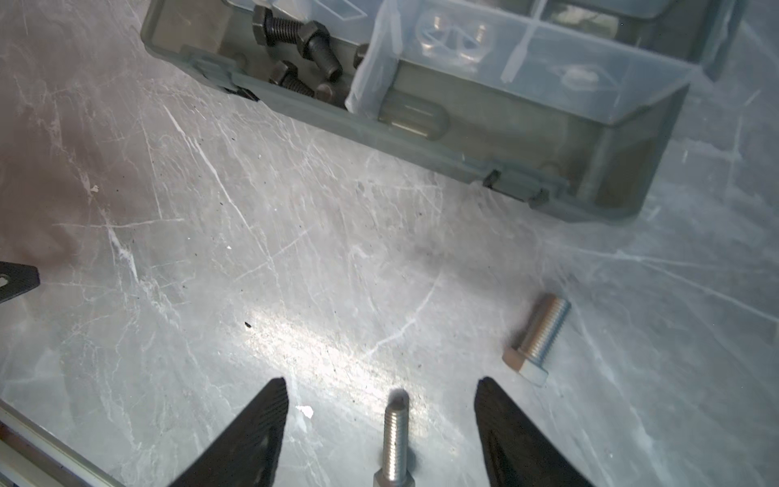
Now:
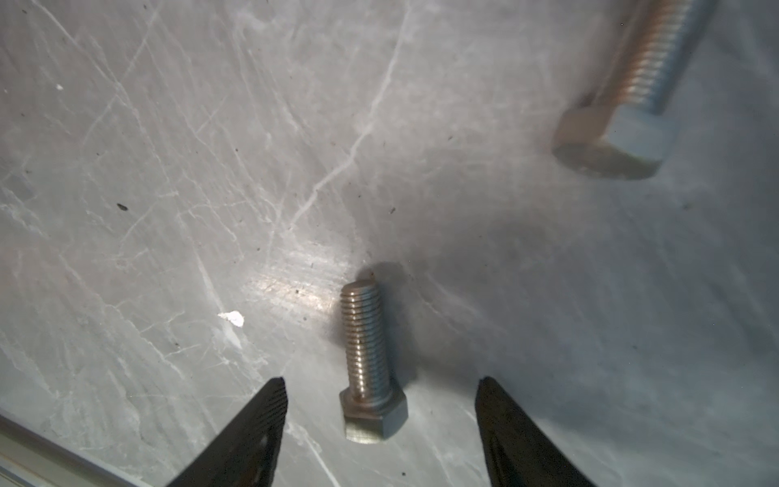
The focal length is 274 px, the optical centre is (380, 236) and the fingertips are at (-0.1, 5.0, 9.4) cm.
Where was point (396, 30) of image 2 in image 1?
[434, 279]
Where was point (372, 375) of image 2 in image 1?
[398, 466]
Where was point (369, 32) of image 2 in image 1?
[420, 276]
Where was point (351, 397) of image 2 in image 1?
[382, 478]
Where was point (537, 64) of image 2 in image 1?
[498, 313]
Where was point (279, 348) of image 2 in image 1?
[333, 436]
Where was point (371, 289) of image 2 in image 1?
[404, 413]
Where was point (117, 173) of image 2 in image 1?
[252, 304]
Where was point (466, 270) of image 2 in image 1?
[455, 407]
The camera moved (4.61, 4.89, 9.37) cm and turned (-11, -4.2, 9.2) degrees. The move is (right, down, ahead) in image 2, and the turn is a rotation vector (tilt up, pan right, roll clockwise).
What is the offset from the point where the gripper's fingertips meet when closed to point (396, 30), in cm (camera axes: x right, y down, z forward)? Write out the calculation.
Same point in image 1: (434, 279)
Lens distortion: small, but non-square pixels can throw off triangulation
Depth ≈ 9.1 cm
Right of the camera ≈ 0.5 cm
Down from the camera ≈ -6.4 cm
Offset = (right, down, depth) − fingertips = (0.5, -6.4, 9.1) − (-0.1, 5.0, 9.4) = (0.6, -11.4, -0.3) cm
Is that point where the fingertips would close? no
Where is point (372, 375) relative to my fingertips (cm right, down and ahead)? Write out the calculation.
Same point in image 1: (398, 466)
Lens distortion: small
Without the rotation = (398, 466) rotated by (11, 4.2, -9.2) degrees = (443, 384)
Shift in x = 443 − 372 = 71 px
Pixels from centre = 443 − 380 = 63 px
Depth = (focal length × move right − pixels from centre × move ahead) ÷ shift = (274 × 4.61 − 63 × 9.37) ÷ 71 = (1263.14 − 590.31) ÷ 71 = 672.83 ÷ 71 = 9.5 cm
Right of the camera ≈ -0.3 cm
Down from the camera ≈ 4.5 cm
Offset = (right, down, depth) − fingertips = (-0.3, 4.5, 9.5) − (-0.1, 5.0, 9.4) = (-0.2, -0.5, 0.1) cm
Is that point where the fingertips would close? yes
